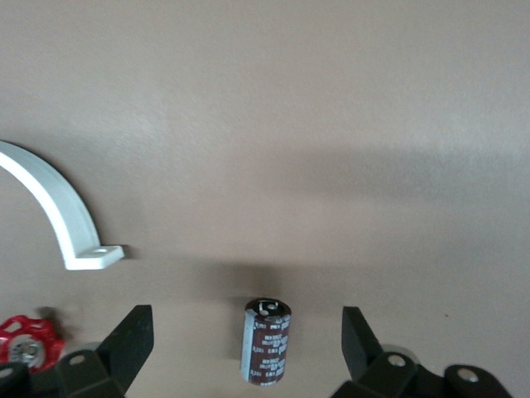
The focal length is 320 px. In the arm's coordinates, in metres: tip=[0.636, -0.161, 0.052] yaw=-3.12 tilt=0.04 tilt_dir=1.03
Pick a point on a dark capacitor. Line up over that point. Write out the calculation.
Dark capacitor: at (267, 342)
Going straight down, the gripper lands at: (254, 282)
Offset right in the picture ≈ 0.009 m
Offset up in the picture ≈ -0.027 m
Picture right, in the arm's axes = (cos(yaw), sin(yaw)) = (cos(-3.12), sin(-3.12)) = (-1.000, -0.022)
Picture up, in the arm's axes = (-sin(yaw), cos(yaw)) = (0.022, -1.000)
Move = offset right × picture right + offset up × picture up = 0.009 × (-1.000, -0.022) + (-0.027) × (0.022, -1.000) = (-0.010, 0.027) m
Target = tip + move = (0.636, -0.161) + (-0.010, 0.027) = (0.626, -0.134) m
Distance to move = √((-0.010)² + 0.027²) = 0.029 m
Lined up already (within 0.02 m)? 0.029 ≥ 0.02, so no
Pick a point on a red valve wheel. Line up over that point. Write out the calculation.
Red valve wheel: at (29, 340)
Going straight down, the gripper lands at: (254, 282)
Offset right in the picture ≈ -0.147 m
Offset up in the picture ≈ -0.031 m
Picture right, in the arm's axes = (cos(yaw), sin(yaw)) = (cos(-3.12), sin(-3.12)) = (-1.000, -0.022)
Picture up, in the arm's axes = (-sin(yaw), cos(yaw)) = (0.022, -1.000)
Move = offset right × picture right + offset up × picture up = -0.147 × (-1.000, -0.022) + (-0.031) × (0.022, -1.000) = (0.146, 0.034) m
Target = tip + move = (0.636, -0.161) + (0.146, 0.034) = (0.782, -0.127) m
Distance to move = √(0.146² + 0.034²) = 0.150 m
Lined up already (within 0.02 m)? 0.150 ≥ 0.02, so no
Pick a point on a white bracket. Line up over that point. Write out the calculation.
White bracket: at (58, 208)
Going straight down, the gripper lands at: (254, 282)
Offset right in the picture ≈ -0.117 m
Offset up in the picture ≈ 0.057 m
Picture right, in the arm's axes = (cos(yaw), sin(yaw)) = (cos(-3.12), sin(-3.12)) = (-1.000, -0.022)
Picture up, in the arm's axes = (-sin(yaw), cos(yaw)) = (0.022, -1.000)
Move = offset right × picture right + offset up × picture up = -0.117 × (-1.000, -0.022) + 0.057 × (0.022, -1.000) = (0.118, -0.054) m
Target = tip + move = (0.636, -0.161) + (0.118, -0.054) = (0.754, -0.215) m
Distance to move = √(0.118² + (-0.054)²) = 0.130 m
Lined up already (within 0.02 m)? 0.130 ≥ 0.02, so no
